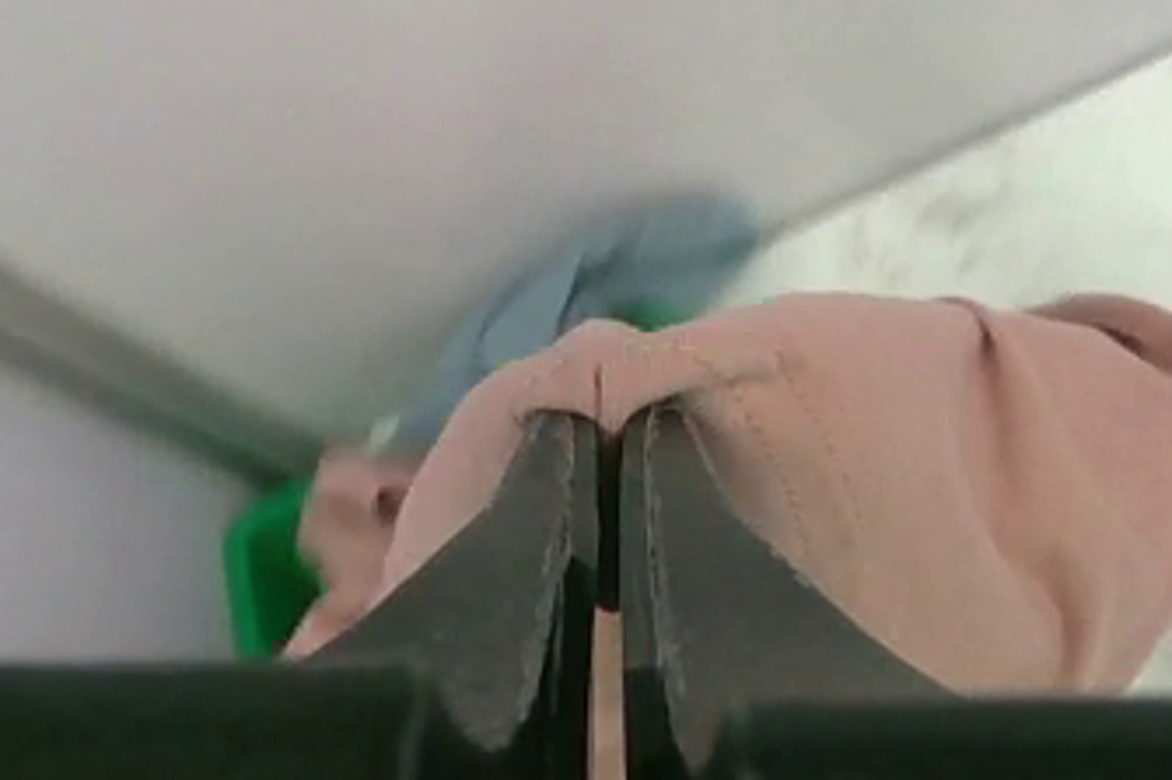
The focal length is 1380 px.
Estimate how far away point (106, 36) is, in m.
0.453
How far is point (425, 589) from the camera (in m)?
0.093
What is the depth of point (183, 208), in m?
0.535
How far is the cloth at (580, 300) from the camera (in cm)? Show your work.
Physical size: about 17.0 cm
Edge pixels: (425, 380), (749, 214)
Size in the image = sqrt((749 - 425)^2 + (380 - 214)^2) = 364 px
Distance from the camera = focal length * physical size / size in the image = 1380 * 17.0 / 364 = 64.5 cm
